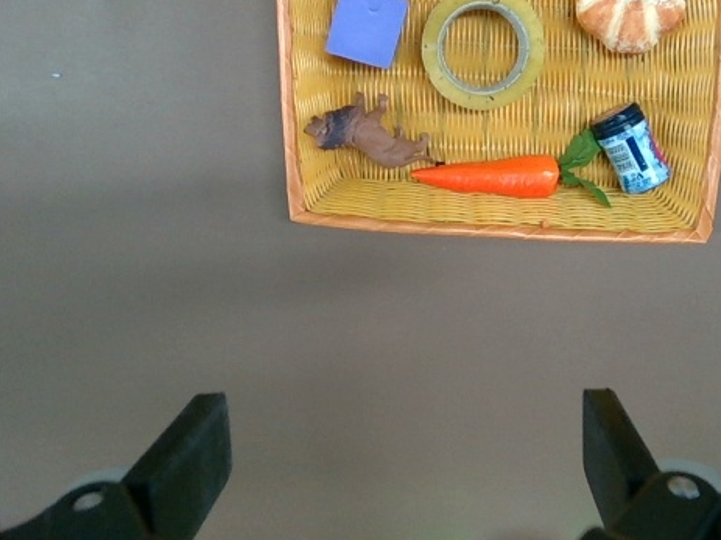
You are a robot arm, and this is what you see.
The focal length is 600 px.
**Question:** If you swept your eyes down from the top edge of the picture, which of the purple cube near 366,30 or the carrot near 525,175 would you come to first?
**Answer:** the purple cube

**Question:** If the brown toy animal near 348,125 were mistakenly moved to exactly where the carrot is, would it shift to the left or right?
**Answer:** right

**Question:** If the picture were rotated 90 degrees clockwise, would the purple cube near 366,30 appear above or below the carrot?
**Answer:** above

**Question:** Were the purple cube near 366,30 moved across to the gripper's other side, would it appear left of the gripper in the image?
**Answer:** no

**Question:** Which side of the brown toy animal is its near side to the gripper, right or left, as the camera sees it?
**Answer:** right

